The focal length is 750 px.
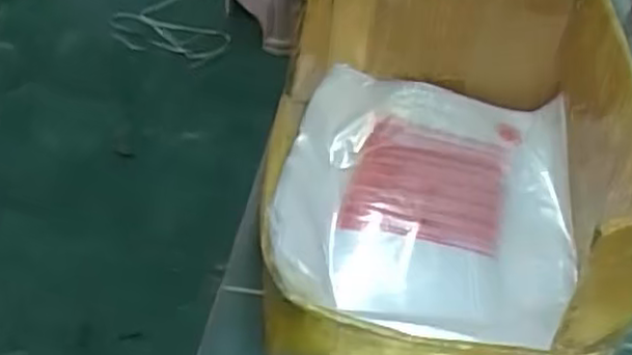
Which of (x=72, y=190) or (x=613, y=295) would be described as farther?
(x=72, y=190)

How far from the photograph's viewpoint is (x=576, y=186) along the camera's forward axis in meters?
0.781

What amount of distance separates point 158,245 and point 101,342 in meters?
0.254

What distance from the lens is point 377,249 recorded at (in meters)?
0.734

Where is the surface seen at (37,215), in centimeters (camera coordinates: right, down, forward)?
(-59.8, 7.8, 168.0)

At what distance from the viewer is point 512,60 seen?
2.904 ft

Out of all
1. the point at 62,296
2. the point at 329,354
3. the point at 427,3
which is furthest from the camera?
the point at 62,296

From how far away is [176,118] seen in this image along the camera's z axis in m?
1.897

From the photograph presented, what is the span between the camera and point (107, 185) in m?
1.784

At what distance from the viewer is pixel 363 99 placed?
89.8 cm

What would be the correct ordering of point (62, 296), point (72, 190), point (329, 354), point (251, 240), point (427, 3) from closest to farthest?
point (329, 354), point (251, 240), point (427, 3), point (62, 296), point (72, 190)

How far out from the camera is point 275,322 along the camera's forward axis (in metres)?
0.624

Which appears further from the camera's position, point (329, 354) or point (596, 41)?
point (596, 41)

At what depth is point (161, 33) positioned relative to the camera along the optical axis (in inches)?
79.48

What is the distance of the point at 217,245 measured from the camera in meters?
1.655

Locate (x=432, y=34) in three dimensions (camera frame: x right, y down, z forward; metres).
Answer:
(0.141, -0.173, 0.885)

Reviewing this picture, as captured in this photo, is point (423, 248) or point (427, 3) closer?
point (423, 248)

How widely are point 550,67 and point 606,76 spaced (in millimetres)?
138

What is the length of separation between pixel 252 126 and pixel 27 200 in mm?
537

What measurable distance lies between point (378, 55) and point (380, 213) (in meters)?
0.246

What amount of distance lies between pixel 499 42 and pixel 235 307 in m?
0.438

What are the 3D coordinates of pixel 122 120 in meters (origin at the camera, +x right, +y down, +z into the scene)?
(-0.477, -0.143, 1.893)

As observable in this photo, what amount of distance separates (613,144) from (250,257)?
36.7 centimetres
